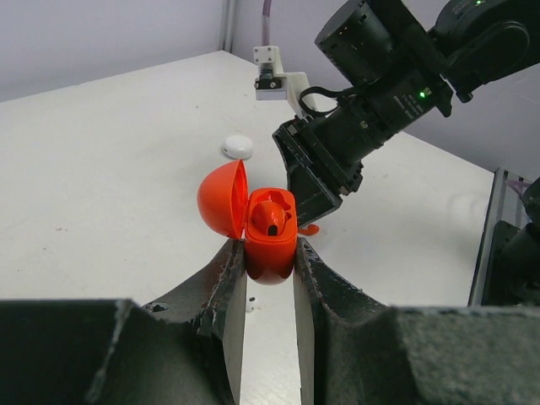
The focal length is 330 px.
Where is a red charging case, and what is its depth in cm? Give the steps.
Position in the image: (265, 214)
Endpoints: (216, 169), (293, 262)
Size in pixels = √((293 − 216)² + (262 − 169)²) = 121 px
Physical size ≈ 4.8 cm
Depth = focal length × physical size / size in pixels = 330 × 4.8 / 121 = 13.1 cm
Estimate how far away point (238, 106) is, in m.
0.643
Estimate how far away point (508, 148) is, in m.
0.653
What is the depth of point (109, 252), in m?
0.345
